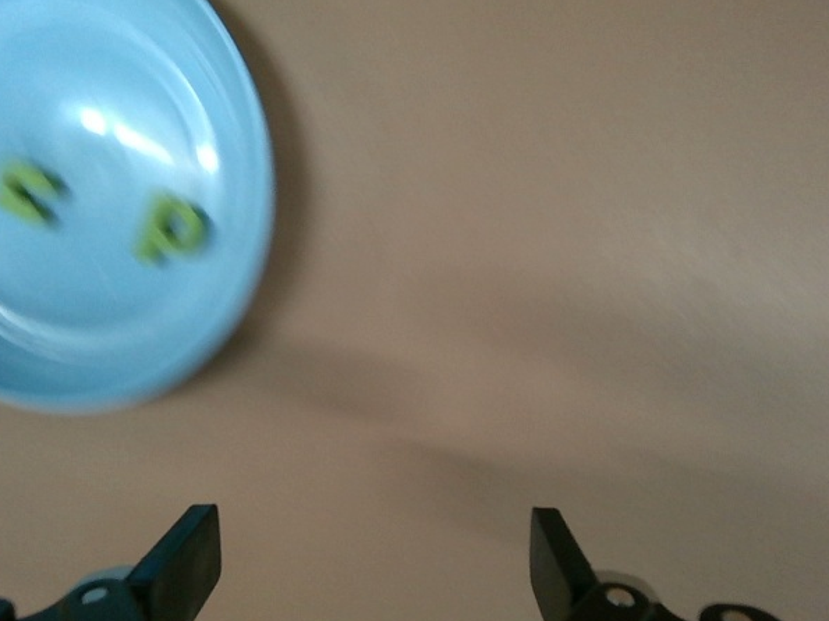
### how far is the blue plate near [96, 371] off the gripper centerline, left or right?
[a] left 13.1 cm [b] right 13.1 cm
a

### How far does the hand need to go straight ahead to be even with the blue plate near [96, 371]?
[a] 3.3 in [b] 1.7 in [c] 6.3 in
a

